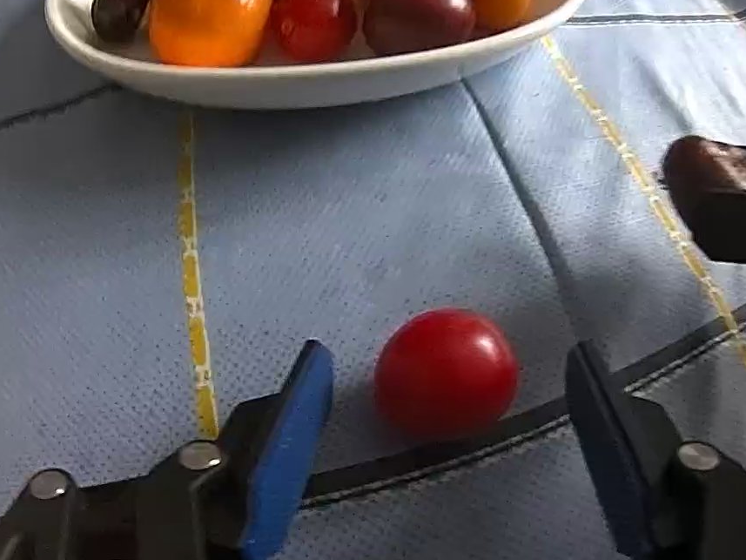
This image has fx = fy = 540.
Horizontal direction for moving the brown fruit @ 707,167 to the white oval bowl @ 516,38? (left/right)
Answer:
Left
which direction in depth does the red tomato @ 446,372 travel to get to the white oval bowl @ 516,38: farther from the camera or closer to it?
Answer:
Farther
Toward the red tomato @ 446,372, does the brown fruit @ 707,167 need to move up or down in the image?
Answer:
Down
